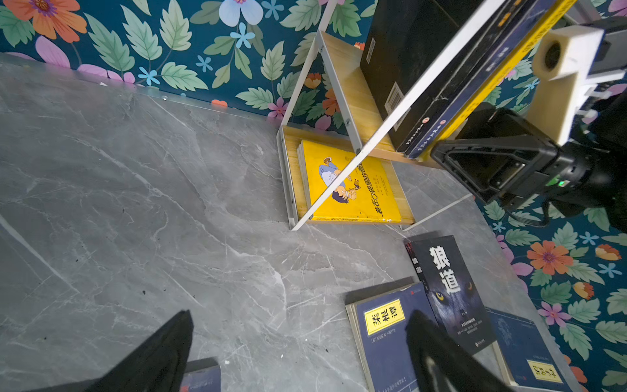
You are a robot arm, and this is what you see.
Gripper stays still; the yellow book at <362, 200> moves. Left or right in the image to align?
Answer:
left
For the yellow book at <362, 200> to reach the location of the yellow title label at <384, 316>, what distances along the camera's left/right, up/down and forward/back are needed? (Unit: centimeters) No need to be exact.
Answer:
right: 2 cm, down: 18 cm, back: 6 cm
